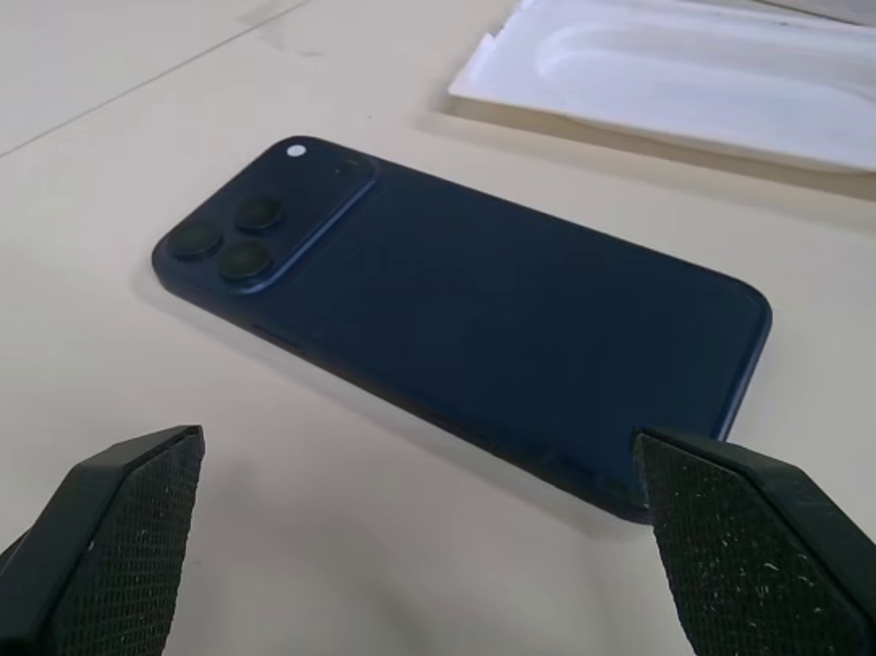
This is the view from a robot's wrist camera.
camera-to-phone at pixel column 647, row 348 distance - 15.1 centimeters
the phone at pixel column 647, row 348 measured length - 15.6 centimeters
